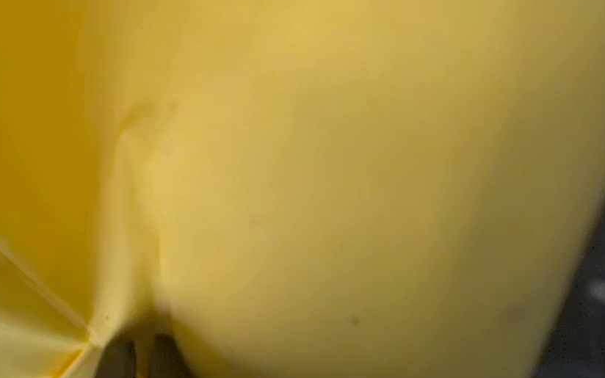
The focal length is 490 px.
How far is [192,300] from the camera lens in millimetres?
84

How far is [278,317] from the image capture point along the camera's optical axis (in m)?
0.077

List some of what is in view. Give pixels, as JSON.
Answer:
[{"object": "napkin", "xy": [366, 14]}]

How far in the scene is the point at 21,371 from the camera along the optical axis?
0.299 feet

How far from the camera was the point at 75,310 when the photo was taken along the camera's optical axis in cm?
8.8

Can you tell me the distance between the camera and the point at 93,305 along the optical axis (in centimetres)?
9.0

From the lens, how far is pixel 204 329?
0.276ft

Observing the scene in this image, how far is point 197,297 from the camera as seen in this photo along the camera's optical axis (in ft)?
0.273

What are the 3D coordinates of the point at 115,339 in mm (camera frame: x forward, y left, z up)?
(92, 34, -26)

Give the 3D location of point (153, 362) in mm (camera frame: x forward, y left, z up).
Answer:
(88, 26, -28)

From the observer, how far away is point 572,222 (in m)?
0.064
